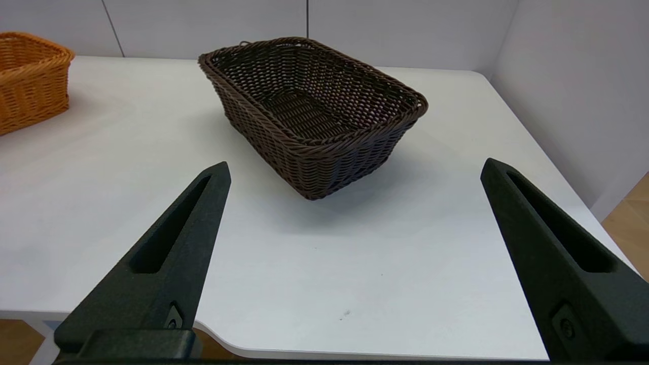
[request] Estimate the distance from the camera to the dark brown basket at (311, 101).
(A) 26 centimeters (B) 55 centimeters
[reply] B
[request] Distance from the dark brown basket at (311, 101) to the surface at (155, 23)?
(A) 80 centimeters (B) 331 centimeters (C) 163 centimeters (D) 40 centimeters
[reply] D
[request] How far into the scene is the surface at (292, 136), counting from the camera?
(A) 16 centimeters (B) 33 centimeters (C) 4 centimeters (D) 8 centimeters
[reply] B
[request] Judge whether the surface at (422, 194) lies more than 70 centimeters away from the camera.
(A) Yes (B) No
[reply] B
